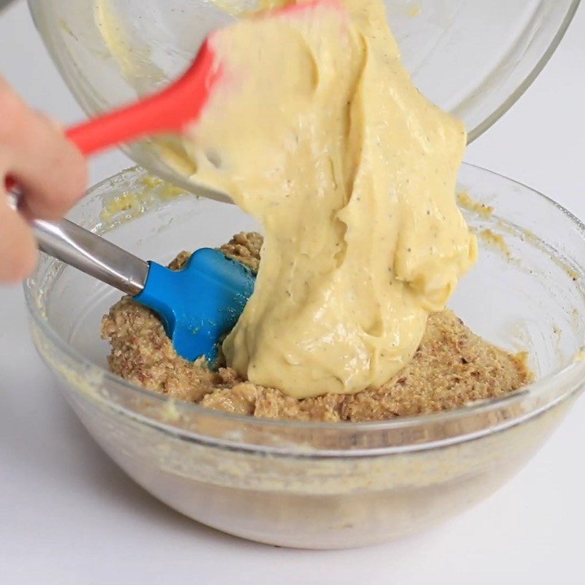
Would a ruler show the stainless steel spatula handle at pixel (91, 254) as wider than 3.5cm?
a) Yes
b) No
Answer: b
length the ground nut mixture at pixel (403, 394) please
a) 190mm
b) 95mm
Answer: a
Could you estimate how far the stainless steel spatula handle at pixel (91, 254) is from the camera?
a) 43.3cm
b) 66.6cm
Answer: b
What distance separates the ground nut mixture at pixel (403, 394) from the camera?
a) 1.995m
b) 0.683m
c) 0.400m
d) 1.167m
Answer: b
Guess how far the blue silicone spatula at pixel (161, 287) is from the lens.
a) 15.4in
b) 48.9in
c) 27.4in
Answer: c
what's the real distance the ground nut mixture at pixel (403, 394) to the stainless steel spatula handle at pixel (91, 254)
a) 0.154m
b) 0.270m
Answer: a
